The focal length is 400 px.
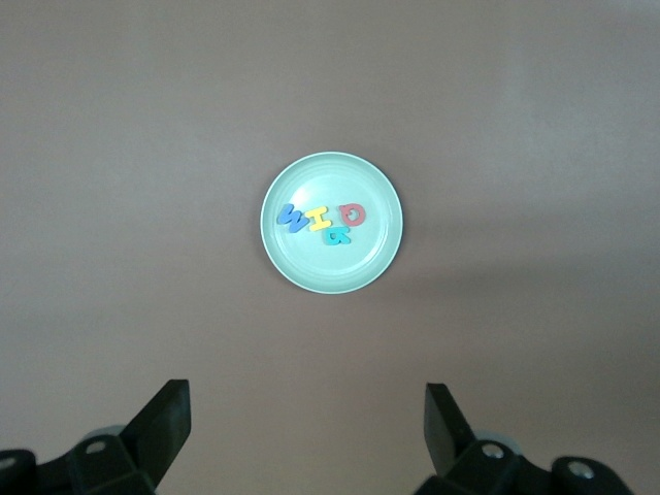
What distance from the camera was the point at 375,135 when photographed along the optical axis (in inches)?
22.41

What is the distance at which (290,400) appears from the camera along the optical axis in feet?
2.046

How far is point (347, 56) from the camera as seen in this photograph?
21.83 inches

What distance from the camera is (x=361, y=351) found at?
0.613m

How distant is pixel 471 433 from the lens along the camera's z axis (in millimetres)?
116

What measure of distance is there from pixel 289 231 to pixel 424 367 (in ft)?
0.966

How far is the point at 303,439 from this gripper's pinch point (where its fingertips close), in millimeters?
525

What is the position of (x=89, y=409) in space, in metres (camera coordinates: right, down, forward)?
(-0.384, 0.249, 0.624)

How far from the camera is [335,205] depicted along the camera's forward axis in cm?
57.9

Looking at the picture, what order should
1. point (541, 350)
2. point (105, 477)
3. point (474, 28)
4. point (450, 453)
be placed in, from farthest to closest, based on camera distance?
point (541, 350) → point (474, 28) → point (450, 453) → point (105, 477)

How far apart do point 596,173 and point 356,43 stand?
39.4 centimetres

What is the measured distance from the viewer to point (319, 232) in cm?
58.3

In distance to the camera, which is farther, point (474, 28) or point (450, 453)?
point (474, 28)

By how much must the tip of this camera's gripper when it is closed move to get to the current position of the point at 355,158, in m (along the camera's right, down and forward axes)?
(0.040, -0.191, 0.384)

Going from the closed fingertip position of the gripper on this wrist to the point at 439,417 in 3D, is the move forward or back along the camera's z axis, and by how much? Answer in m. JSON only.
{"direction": "back", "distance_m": 0.037}

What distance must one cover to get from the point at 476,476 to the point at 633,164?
25.77 inches

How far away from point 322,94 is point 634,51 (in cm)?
44.1

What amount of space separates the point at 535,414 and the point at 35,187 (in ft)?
2.736

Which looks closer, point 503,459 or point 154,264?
point 503,459

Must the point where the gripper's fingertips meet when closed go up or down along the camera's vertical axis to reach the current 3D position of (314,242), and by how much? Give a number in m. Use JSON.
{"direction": "up", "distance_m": 0.075}

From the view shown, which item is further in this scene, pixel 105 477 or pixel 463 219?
pixel 463 219

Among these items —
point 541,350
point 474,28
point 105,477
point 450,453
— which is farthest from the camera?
point 541,350

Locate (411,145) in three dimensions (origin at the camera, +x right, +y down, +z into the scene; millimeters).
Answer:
(113, -152, 571)

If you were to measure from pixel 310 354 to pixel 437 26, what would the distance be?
50.7cm

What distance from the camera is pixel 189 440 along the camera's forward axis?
24.85 inches

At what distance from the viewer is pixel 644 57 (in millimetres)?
556

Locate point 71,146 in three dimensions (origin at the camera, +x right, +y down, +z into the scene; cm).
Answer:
(-37.6, -15.1, 56.9)
